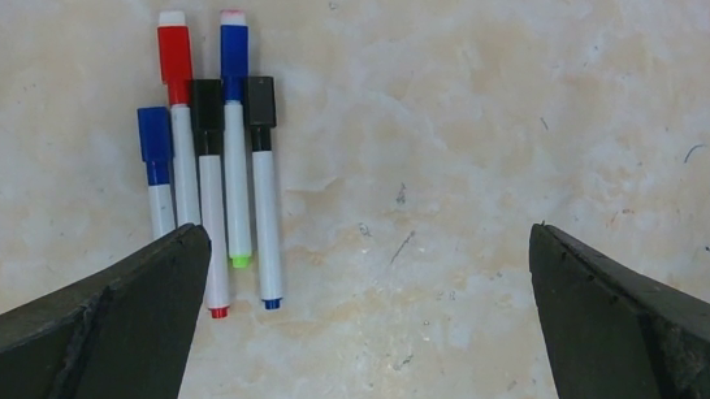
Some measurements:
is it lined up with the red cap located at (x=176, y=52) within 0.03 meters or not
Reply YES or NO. NO.
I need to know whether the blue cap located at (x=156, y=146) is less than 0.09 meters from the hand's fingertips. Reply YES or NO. NO.
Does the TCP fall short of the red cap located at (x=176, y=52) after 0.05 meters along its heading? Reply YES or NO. YES.
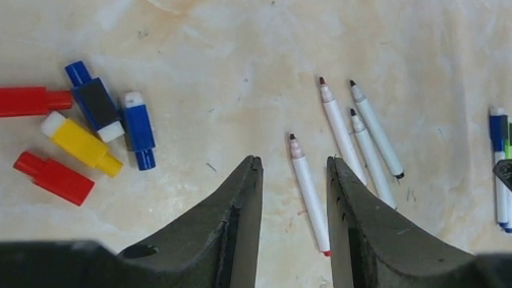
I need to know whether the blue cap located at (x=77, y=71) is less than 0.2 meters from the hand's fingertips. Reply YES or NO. YES.
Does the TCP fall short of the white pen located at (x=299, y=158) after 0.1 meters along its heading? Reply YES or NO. NO.
